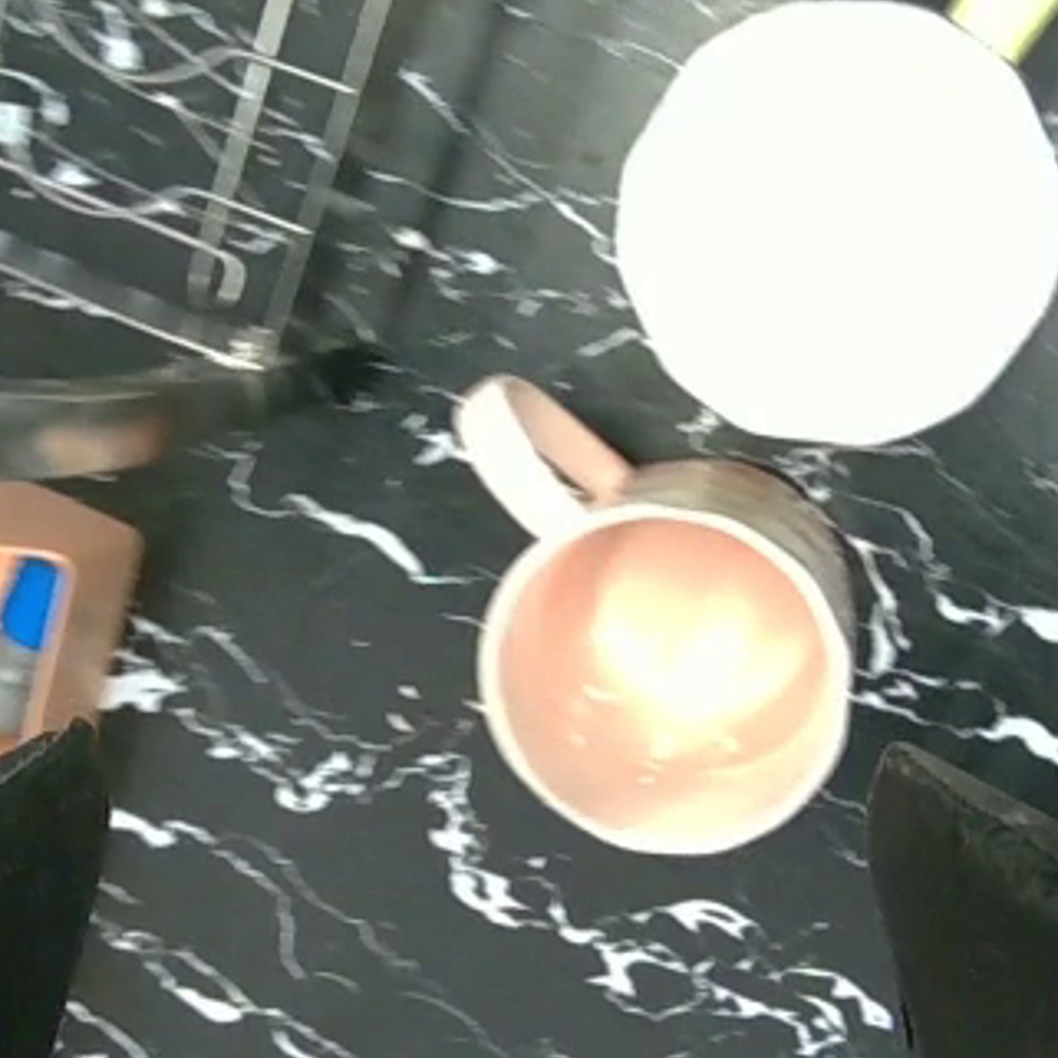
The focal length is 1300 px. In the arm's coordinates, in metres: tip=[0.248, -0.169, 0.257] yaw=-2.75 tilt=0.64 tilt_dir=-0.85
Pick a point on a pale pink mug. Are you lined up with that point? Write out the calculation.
Pale pink mug: pixel (667, 644)
Where the gripper would land if lowered vertically: (656, 504)
Offset right in the picture ≈ -0.005 m
Offset up in the picture ≈ -0.060 m
Picture right, in the arm's axes = (cos(yaw), sin(yaw)) = (cos(-2.75), sin(-2.75)) = (-0.924, -0.382)
Picture up, in the arm's axes = (-sin(yaw), cos(yaw)) = (0.382, -0.924)
Move = offset right · picture right + offset up · picture up = -0.005 · (-0.924, -0.382) + (-0.060) · (0.382, -0.924) = (-0.018, 0.057) m
Goal = tip + move = (0.248, -0.169) + (-0.018, 0.057) = (0.230, -0.112) m
Distance to move = √((-0.018)² + 0.057²) = 0.060 m
Lined up (within 0.02 m)? 0.060 ≥ 0.02, so no
